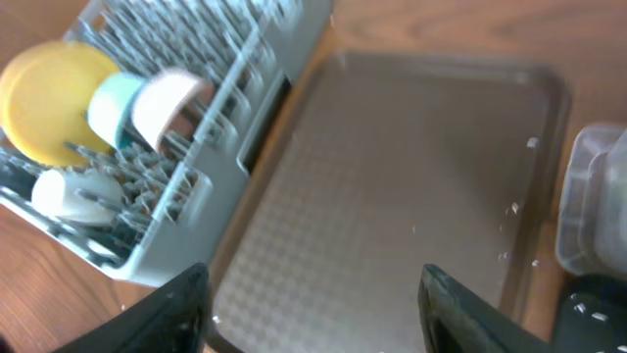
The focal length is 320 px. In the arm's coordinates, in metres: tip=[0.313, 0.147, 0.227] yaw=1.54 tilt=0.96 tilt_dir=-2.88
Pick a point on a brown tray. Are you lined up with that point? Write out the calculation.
Brown tray: pixel (409, 179)
Going straight down, the gripper lands at: (410, 322)
Offset right in the picture: about 0.018 m
Offset up in the picture: about 0.139 m
Picture right, in the arm's axes = (cos(yaw), sin(yaw)) = (cos(1.54), sin(1.54)) = (0.031, 1.000)
Picture up, in the arm's axes = (-sin(yaw), cos(yaw)) = (-1.000, 0.031)
Move = offset right * picture right + offset up * picture up = 0.018 * (0.031, 1.000) + 0.139 * (-1.000, 0.031) = (-0.138, 0.022) m
Target = tip + move = (0.313, 0.147) + (-0.138, 0.022) = (0.175, 0.169) m
Distance to move = sqrt((-0.138)^2 + 0.022^2) = 0.140 m
Lined up (within 0.02 m)? 0.140 >= 0.02, so no
